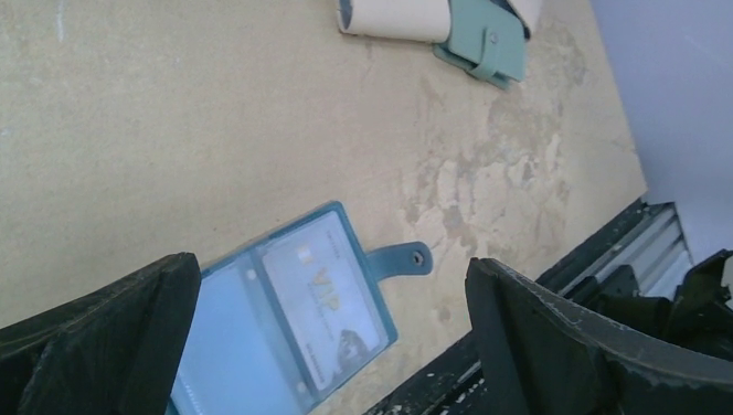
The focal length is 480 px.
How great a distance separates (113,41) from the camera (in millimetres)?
242

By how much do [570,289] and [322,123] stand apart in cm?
32.5

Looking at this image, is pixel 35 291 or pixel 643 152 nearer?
pixel 35 291

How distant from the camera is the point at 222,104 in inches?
10.90

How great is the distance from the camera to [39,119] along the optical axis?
0.217 metres

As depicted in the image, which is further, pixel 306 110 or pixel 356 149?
pixel 356 149

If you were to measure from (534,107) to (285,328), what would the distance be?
1.188 feet

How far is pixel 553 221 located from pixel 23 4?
460 mm

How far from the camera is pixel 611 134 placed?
1.994 feet

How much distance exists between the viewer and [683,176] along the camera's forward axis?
2.183 ft

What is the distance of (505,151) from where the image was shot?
1.483 ft

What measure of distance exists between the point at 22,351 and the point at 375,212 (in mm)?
275

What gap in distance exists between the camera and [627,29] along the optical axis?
2.120 ft

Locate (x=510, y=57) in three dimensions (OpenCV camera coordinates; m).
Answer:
(0.135, -0.141, 0.445)

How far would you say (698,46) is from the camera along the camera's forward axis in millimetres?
600

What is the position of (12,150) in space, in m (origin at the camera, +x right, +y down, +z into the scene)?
(-0.160, -0.026, 0.209)

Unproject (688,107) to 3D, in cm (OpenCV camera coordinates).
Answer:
(42.6, -13.3, 63.1)

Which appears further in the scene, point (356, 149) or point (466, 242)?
point (466, 242)

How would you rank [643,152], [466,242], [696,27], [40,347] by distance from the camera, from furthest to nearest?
[643,152] > [696,27] > [466,242] > [40,347]

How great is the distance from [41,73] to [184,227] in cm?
10.1

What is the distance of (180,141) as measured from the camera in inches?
10.15

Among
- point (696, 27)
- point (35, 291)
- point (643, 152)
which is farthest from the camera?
point (643, 152)

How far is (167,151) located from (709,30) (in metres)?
0.657
